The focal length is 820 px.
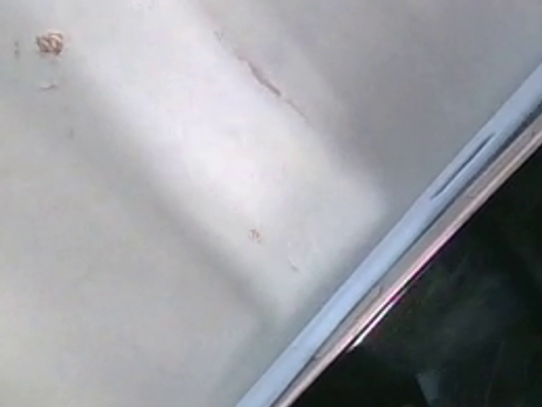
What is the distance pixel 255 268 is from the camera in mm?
157

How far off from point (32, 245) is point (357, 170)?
61 millimetres

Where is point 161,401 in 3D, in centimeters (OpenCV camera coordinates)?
(-2.0, 3.6, 15.1)

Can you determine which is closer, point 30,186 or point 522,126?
point 30,186

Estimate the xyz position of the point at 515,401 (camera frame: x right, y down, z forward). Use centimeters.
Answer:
(5.1, 4.1, 16.1)

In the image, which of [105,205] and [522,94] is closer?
[105,205]

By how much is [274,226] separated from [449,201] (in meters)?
0.037

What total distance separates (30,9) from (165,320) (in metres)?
0.056

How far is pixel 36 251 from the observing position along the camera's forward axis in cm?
14.7

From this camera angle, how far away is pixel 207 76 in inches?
6.16

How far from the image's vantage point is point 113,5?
0.153 m

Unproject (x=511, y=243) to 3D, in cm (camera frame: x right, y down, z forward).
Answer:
(4.9, 0.8, 16.2)

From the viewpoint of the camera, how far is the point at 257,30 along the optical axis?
0.523 feet

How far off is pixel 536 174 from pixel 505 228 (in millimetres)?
13

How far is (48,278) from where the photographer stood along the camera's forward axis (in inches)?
5.82

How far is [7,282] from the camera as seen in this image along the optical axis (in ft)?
0.479

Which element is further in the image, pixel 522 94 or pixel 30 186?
pixel 522 94

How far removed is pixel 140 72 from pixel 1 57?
0.072ft

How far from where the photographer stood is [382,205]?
0.164 m

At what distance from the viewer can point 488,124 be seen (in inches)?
6.75
